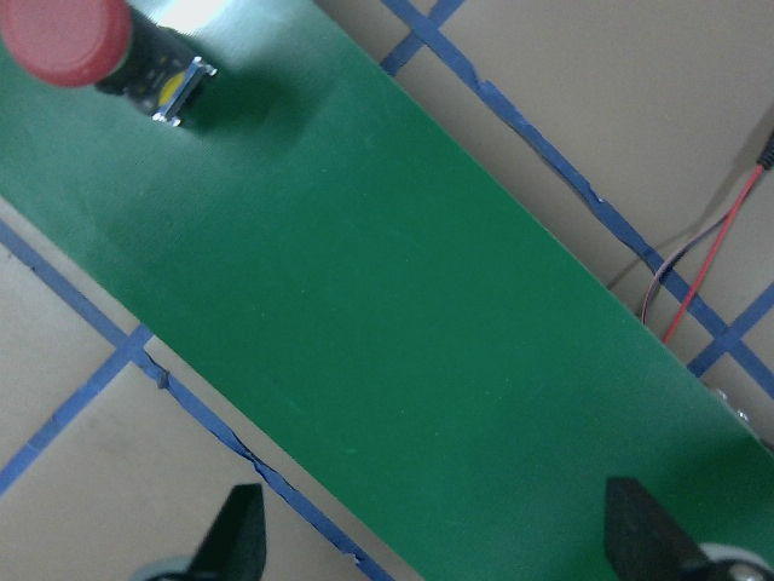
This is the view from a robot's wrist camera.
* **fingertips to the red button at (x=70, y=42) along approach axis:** 31 mm
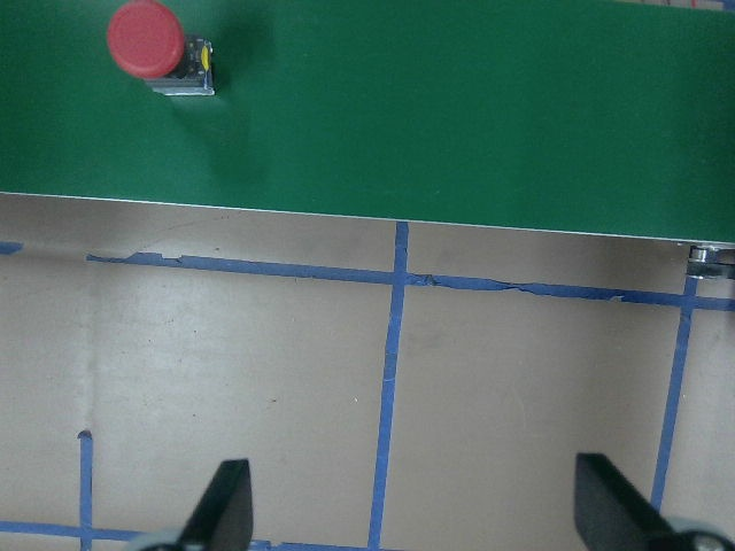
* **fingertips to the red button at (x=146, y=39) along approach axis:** 148 mm
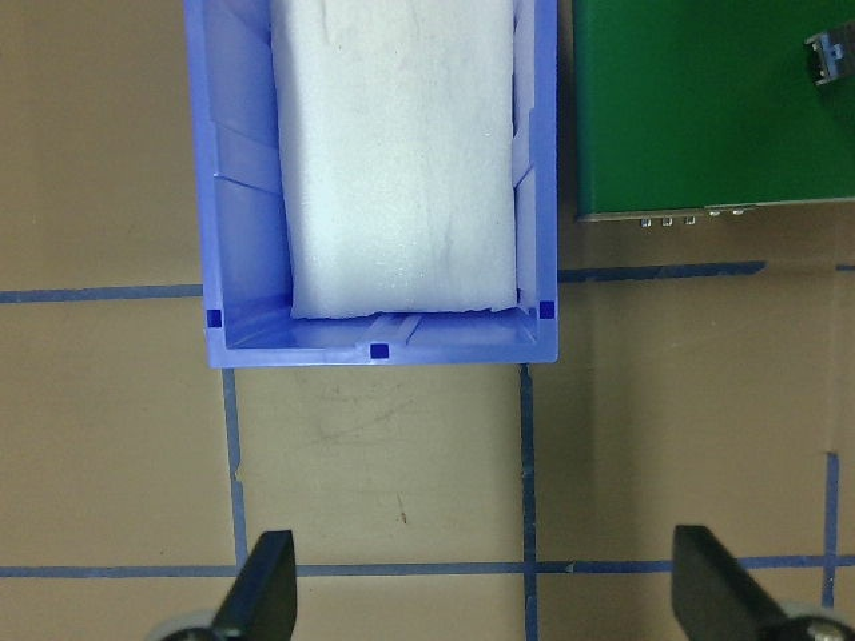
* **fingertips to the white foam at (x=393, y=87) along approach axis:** 300 mm
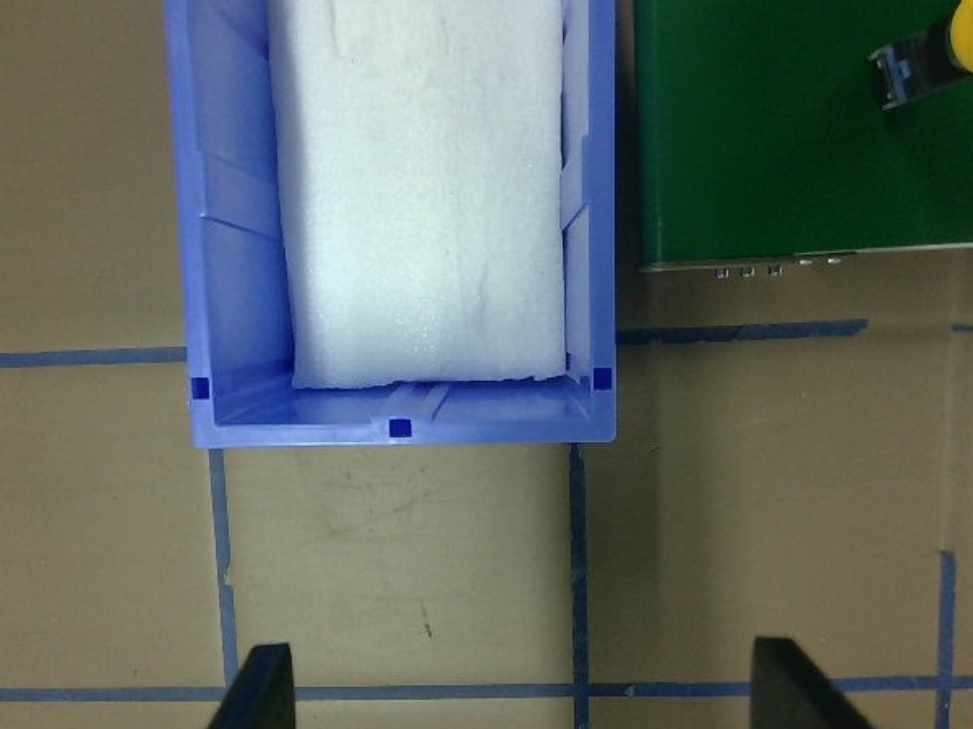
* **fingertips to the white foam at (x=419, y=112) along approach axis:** 301 mm
